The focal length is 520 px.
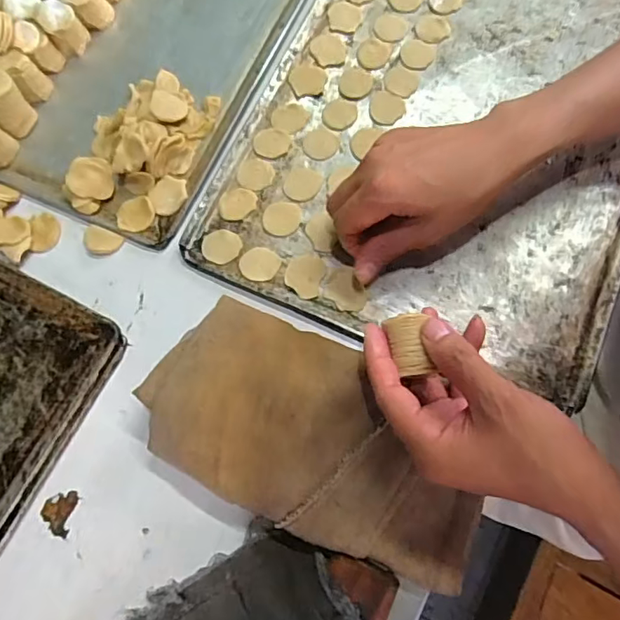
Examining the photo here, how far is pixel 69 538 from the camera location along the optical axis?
394 mm

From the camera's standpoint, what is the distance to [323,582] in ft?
1.110

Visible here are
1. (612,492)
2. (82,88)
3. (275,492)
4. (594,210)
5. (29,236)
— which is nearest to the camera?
(612,492)

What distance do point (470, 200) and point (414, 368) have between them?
117 mm

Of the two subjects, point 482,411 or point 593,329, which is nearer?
point 482,411

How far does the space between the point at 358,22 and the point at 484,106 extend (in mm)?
142

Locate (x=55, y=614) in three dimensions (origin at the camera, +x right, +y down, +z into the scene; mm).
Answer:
(-170, 204, 382)

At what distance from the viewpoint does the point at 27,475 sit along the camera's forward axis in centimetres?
39.6

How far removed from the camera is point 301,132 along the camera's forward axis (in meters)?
0.445

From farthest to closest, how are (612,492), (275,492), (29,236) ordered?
(29,236), (275,492), (612,492)

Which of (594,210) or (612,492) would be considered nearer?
(612,492)

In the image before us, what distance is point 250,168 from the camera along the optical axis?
0.439m

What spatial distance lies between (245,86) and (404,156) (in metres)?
0.196

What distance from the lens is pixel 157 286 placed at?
43.0cm

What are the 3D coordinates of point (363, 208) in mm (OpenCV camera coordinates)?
(37, -69, 347)

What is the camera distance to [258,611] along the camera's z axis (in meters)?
0.349

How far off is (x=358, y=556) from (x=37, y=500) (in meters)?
0.232

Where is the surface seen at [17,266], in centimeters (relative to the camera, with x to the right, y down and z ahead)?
(-23.1, -3.6, 43.7)

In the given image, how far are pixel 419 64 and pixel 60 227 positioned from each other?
13.41 inches

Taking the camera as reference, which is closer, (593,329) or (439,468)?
(439,468)

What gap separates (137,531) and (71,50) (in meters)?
0.416

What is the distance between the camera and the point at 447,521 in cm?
34.5

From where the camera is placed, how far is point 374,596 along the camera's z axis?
0.336 meters
